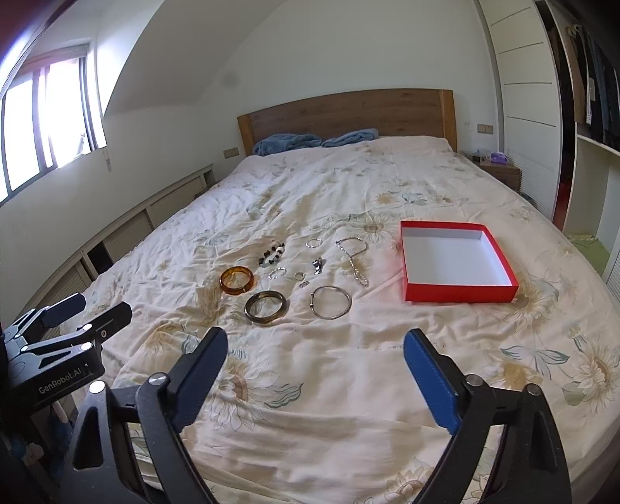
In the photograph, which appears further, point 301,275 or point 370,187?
point 370,187

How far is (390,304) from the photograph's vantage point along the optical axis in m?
0.368

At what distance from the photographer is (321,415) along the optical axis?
23.4 centimetres

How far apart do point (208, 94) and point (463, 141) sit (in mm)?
2400

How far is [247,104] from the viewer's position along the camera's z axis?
5.748 ft

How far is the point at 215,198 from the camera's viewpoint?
1.200 m

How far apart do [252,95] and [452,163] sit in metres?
1.742

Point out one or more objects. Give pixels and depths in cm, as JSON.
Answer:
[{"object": "red box", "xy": [457, 261], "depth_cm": 41.7}]

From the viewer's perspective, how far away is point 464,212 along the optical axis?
0.547 meters

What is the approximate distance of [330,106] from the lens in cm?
163.1

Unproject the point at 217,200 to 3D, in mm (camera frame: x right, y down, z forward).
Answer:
(-511, -333, 1138)

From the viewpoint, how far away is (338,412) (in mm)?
237

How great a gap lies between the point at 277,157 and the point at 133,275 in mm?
1261

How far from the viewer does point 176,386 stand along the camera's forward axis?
6.3cm

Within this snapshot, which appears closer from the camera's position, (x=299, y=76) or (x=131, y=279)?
(x=131, y=279)

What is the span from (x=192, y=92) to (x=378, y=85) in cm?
170.4

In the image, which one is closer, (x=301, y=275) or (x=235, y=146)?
(x=301, y=275)

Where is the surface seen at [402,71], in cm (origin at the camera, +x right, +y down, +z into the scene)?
(69.2, -154.8, 135.3)
